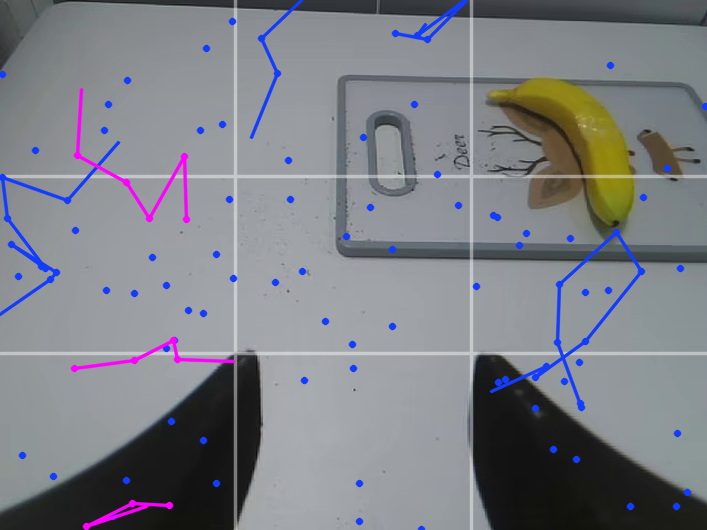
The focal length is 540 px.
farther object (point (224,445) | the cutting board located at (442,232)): The cutting board located at (442,232)
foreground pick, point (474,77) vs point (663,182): Point (663,182)
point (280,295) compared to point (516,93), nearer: Point (280,295)
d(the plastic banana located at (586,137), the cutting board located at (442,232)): 15.0 cm
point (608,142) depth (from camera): 44.5 cm
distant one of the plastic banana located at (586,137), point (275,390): The plastic banana located at (586,137)
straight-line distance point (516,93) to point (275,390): 35.2 cm
